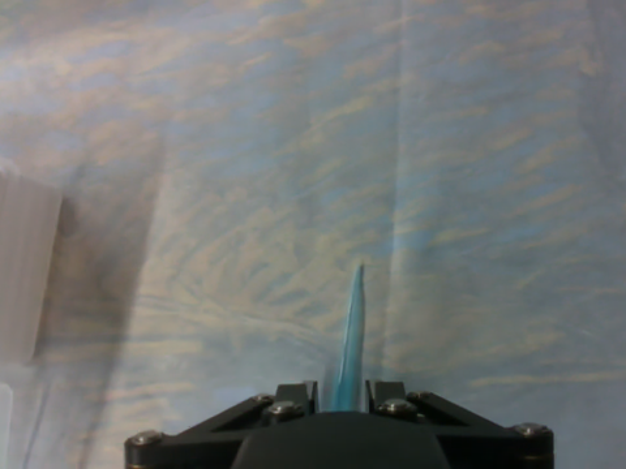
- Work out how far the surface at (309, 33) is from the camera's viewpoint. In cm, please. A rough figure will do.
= 29
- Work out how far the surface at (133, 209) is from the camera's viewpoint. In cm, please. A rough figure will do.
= 28
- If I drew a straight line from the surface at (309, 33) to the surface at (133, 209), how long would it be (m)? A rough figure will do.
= 0.12
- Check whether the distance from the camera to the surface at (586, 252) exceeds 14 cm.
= yes
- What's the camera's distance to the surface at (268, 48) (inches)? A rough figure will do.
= 11
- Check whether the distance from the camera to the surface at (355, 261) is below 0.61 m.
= yes
